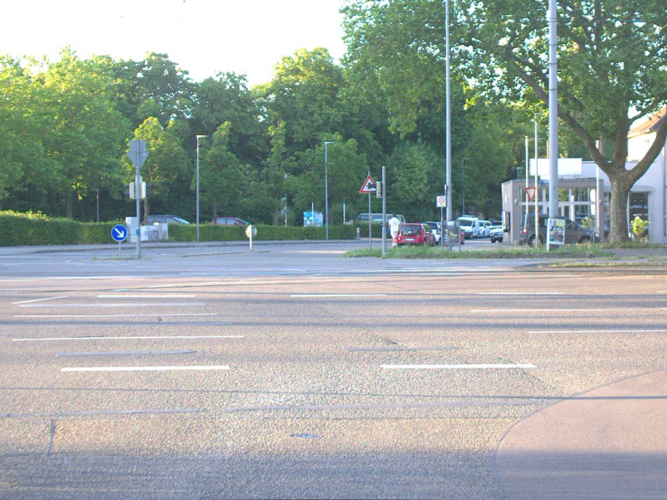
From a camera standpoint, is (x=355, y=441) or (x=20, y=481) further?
(x=355, y=441)

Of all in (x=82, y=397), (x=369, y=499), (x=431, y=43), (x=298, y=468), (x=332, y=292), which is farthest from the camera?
(x=431, y=43)

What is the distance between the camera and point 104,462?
8659 mm

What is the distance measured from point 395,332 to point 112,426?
23.9ft

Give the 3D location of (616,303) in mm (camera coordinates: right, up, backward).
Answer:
(4216, -785, -21328)

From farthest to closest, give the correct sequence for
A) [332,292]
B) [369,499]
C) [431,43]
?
[431,43]
[332,292]
[369,499]

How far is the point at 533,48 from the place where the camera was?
6034 cm

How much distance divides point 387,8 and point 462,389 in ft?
153

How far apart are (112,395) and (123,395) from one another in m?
0.09

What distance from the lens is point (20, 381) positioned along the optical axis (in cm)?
1246

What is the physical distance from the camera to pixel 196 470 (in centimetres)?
851

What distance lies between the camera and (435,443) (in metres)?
9.59

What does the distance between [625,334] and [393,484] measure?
365 inches

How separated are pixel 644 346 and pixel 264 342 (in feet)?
13.7

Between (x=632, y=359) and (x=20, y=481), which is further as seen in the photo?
(x=632, y=359)

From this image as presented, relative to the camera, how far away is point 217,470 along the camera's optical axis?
8461 mm

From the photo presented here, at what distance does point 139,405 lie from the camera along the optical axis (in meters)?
11.1

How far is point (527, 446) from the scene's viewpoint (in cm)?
951

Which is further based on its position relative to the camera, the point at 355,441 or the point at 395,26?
the point at 395,26

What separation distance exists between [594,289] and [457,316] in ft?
18.0

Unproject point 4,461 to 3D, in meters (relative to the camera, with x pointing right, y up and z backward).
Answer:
(-2.02, -1.29, -8.76)

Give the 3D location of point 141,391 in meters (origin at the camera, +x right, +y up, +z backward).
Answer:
(-1.61, -1.18, -11.99)

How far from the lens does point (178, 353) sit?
14.8 m
